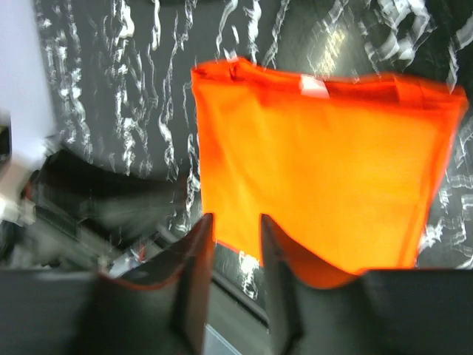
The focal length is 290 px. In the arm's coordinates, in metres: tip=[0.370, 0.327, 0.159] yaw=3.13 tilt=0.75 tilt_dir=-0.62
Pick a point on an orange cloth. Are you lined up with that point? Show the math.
Orange cloth: at (345, 168)
Going straight down, the gripper lands at: (327, 150)
Gap right in the image ≈ 0.016 m
Gap up in the image ≈ -0.013 m
Image right, in the arm's axes = (cos(yaw), sin(yaw)) = (cos(3.13), sin(3.13)) = (-1.000, 0.012)
Image up, in the arm's axes = (-sin(yaw), cos(yaw)) = (-0.012, -1.000)
Move = gap right × image right + gap up × image up = 0.016 × (-1.000, 0.012) + (-0.013) × (-0.012, -1.000) = (-0.016, 0.013) m
Goal = tip + move = (0.370, 0.327) + (-0.016, 0.013) = (0.354, 0.340) m
Length of the move = √((-0.016)² + 0.013²) = 0.021 m
Lined up (within 0.02 m)? 0.021 ≥ 0.02, so no
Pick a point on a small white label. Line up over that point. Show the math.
Small white label: at (312, 86)
Going straight down, the gripper lands at: (327, 150)
Gap right in the image ≈ -0.024 m
Gap up in the image ≈ 0.046 m
Image right, in the arm's axes = (cos(yaw), sin(yaw)) = (cos(3.13), sin(3.13)) = (-1.000, 0.012)
Image up, in the arm's axes = (-sin(yaw), cos(yaw)) = (-0.012, -1.000)
Move = gap right × image right + gap up × image up = -0.024 × (-1.000, 0.012) + 0.046 × (-0.012, -1.000) = (0.023, -0.046) m
Goal = tip + move = (0.370, 0.327) + (0.023, -0.046) = (0.393, 0.281) m
Length of the move = √(0.023² + (-0.046)²) = 0.051 m
Lined up to begin with (within 0.02 m)? 0.051 ≥ 0.02, so no
